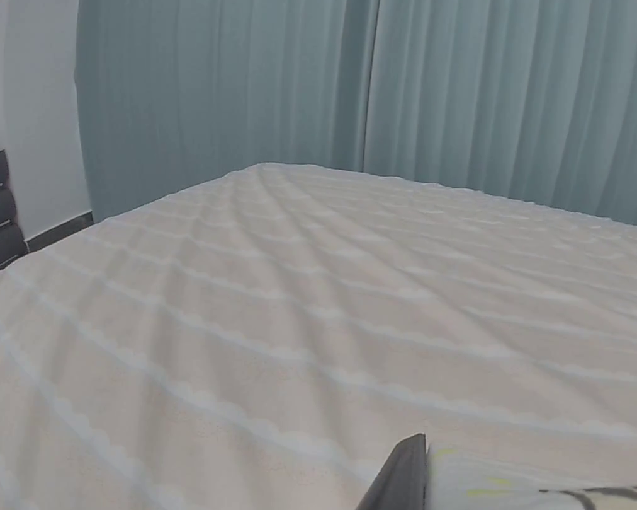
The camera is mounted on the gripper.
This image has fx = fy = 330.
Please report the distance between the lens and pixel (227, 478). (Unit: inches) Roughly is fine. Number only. 7
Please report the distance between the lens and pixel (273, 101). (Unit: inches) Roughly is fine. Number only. 50
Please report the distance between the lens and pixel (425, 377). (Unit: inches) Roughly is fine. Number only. 10
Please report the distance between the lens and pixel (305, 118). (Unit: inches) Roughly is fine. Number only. 49
